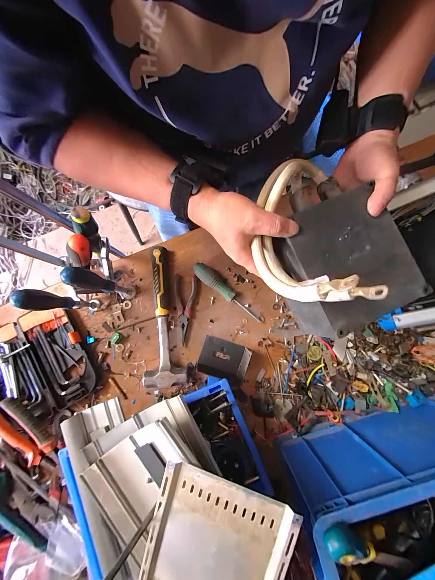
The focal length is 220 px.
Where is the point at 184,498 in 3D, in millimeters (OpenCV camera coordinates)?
(-41, 259, 263)

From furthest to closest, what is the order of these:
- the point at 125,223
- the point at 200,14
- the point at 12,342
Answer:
1. the point at 125,223
2. the point at 12,342
3. the point at 200,14

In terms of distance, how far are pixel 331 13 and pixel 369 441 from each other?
56.7cm

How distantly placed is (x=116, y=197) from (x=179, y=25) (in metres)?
0.715

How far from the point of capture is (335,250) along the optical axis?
25.2cm

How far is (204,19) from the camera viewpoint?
162 mm

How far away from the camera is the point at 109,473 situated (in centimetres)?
31.3

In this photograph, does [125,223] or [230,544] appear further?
[125,223]

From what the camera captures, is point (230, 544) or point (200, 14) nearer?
point (200, 14)

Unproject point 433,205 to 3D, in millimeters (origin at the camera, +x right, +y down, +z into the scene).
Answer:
(360, -140, 361)

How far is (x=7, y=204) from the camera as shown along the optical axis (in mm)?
1096

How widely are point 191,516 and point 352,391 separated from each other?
1.236ft

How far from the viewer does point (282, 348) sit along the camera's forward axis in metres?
0.473

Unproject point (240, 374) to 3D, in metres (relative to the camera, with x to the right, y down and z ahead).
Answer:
(0.048, 0.183, 0.458)

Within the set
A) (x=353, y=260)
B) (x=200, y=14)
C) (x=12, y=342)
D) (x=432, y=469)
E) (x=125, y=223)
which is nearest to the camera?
(x=200, y=14)

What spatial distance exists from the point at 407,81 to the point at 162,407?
0.530 m

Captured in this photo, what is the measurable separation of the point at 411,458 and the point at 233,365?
0.316 meters

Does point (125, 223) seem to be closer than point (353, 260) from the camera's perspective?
No

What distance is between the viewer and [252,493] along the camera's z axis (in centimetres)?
25.0

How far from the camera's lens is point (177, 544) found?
26.7 cm

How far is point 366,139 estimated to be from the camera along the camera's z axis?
10.83 inches

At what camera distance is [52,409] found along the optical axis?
43.1cm
